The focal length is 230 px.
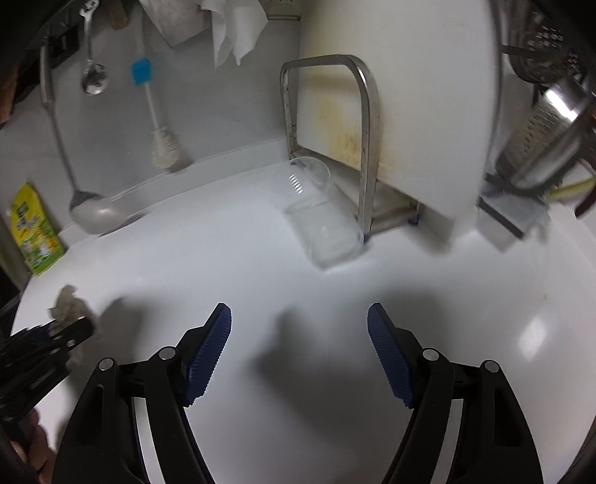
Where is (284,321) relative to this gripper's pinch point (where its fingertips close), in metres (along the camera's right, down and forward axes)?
(-0.012, 0.015, 0.038)

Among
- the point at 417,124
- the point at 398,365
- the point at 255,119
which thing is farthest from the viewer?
the point at 255,119

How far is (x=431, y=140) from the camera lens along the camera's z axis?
0.360ft

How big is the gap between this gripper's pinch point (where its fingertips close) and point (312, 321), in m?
0.040

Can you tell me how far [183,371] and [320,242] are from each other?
6.95 inches

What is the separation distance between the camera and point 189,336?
0.084m

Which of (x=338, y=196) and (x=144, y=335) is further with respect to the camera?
(x=338, y=196)

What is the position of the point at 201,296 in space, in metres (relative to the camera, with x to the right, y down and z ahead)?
(-0.088, 0.038, 0.189)

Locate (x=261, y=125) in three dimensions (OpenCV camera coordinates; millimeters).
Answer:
(-61, -204, 319)

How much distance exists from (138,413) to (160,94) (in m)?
0.377

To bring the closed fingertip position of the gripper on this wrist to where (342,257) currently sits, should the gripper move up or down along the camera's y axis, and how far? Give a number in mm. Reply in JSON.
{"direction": "up", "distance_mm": 33}

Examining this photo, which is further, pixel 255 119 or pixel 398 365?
pixel 255 119

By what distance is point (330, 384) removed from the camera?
0.131m

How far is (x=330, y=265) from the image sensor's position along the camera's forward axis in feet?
0.666

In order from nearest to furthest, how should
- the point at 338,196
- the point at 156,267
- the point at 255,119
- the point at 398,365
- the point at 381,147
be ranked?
the point at 398,365 → the point at 381,147 → the point at 156,267 → the point at 338,196 → the point at 255,119

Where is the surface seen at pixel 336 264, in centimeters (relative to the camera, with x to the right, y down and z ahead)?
(3.3, 1.0, 20.2)

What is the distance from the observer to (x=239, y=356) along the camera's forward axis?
0.149 metres

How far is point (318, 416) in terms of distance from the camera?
0.116 meters

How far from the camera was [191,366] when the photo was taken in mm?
68

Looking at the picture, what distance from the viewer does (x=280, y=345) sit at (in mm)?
154

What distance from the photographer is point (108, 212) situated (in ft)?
0.810

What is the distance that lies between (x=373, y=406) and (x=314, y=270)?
12.3 cm

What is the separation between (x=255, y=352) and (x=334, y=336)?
0.058 metres

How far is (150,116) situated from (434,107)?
1.150ft

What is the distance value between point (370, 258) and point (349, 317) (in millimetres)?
65

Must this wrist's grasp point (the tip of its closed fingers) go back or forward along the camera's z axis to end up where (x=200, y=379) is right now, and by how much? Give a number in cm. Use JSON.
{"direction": "back", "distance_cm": 5.7}

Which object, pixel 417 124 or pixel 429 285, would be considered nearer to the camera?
pixel 417 124
